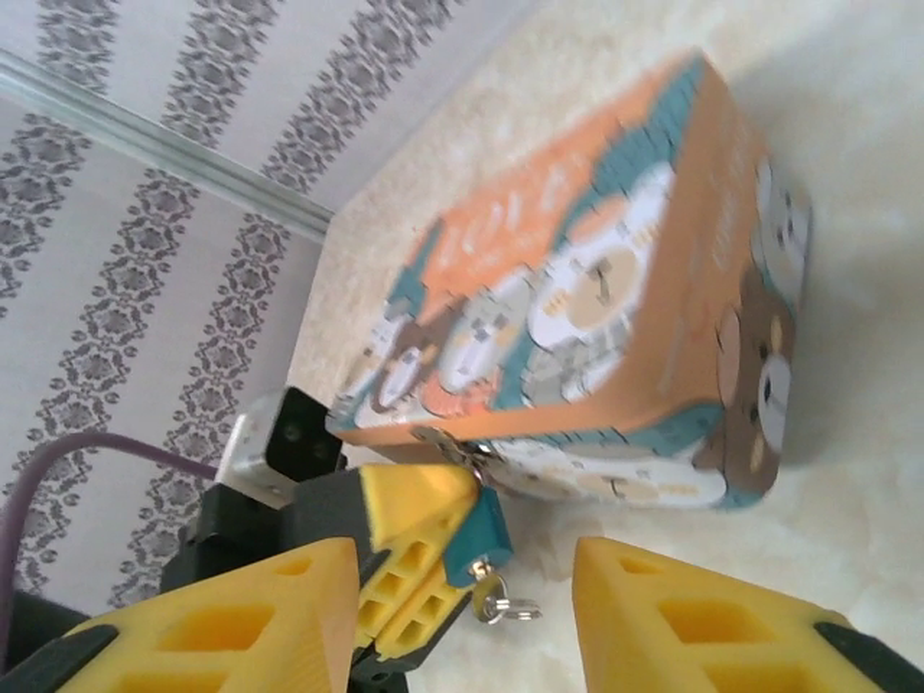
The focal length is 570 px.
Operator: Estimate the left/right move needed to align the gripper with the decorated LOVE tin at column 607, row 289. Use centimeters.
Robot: 3.7cm right
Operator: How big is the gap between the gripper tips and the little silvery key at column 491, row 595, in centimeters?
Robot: ~11.0cm
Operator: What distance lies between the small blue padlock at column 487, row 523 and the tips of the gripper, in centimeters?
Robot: ~9.3cm
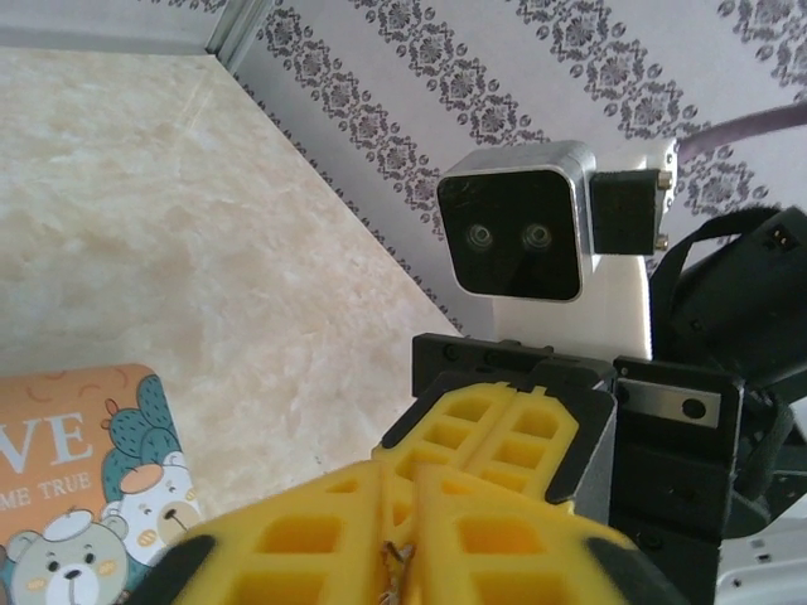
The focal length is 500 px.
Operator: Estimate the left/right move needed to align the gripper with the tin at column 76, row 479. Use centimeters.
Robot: 15.6cm left
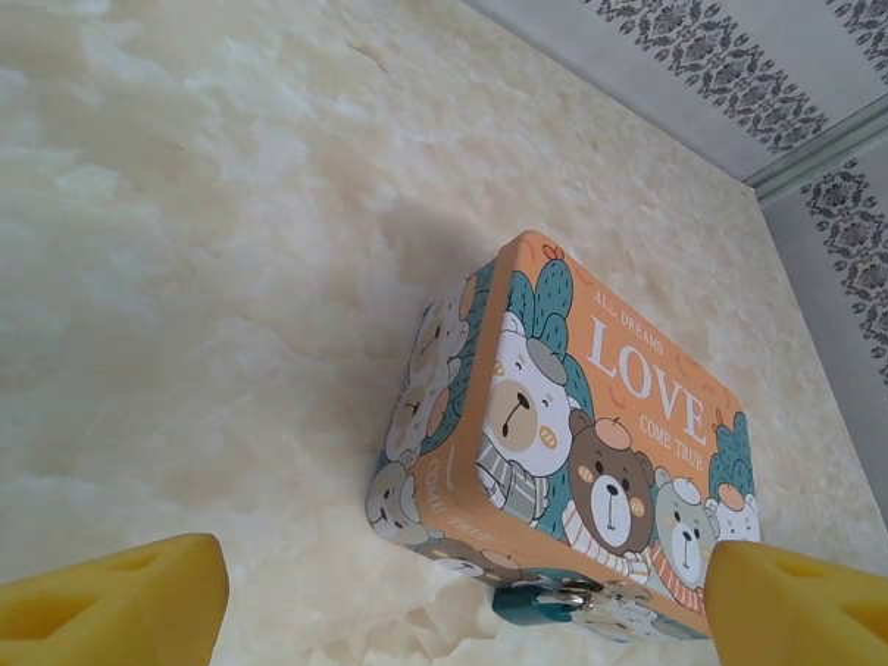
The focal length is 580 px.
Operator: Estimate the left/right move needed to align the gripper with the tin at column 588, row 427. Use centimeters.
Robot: 4.8cm right
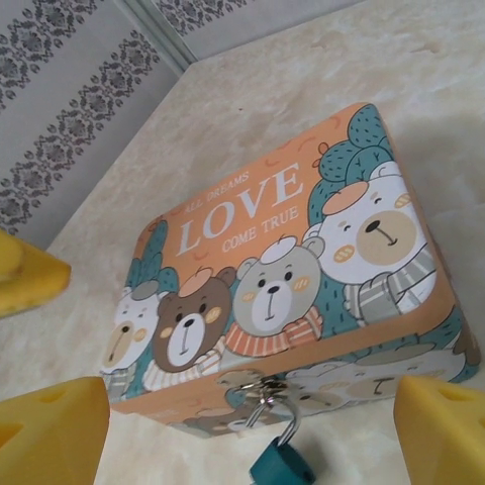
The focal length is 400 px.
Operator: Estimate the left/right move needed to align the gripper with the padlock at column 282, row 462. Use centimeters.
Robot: 1.4cm right
